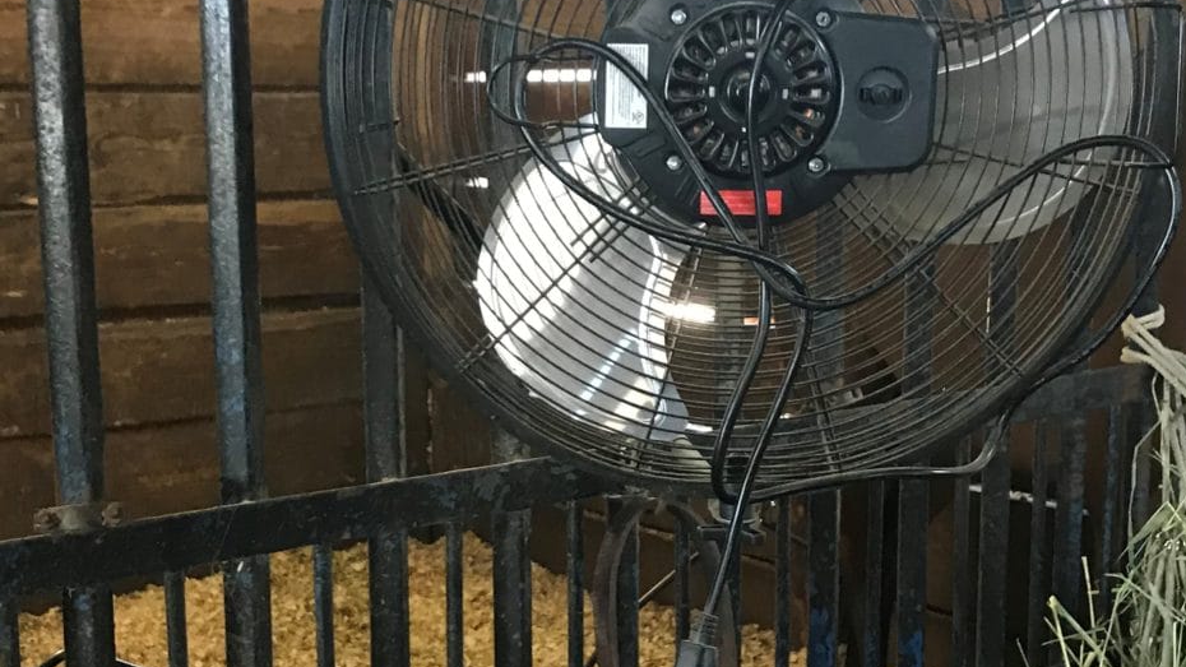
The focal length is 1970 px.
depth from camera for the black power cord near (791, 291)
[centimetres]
Roughly 121.0 cm from the viewpoint.
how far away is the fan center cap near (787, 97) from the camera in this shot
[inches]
The depth is 48.5 in.
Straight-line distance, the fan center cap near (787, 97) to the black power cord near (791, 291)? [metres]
Close to 0.123 m.
